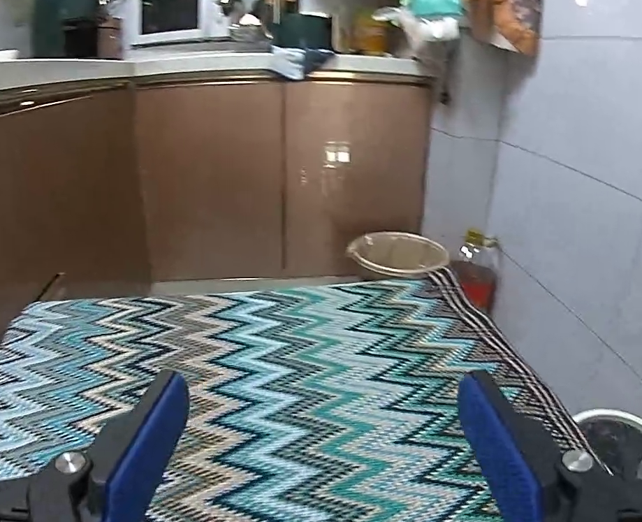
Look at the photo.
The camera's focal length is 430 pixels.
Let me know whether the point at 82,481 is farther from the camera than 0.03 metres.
yes
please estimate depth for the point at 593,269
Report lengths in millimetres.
It's 779 millimetres away.
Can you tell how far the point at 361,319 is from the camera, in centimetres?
Depth: 51.3 centimetres.
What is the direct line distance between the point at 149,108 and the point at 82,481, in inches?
Roughly 50.2 inches in a straight line.
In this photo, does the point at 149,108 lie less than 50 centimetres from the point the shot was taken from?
no
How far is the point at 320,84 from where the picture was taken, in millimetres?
Roughly 1189 millimetres.
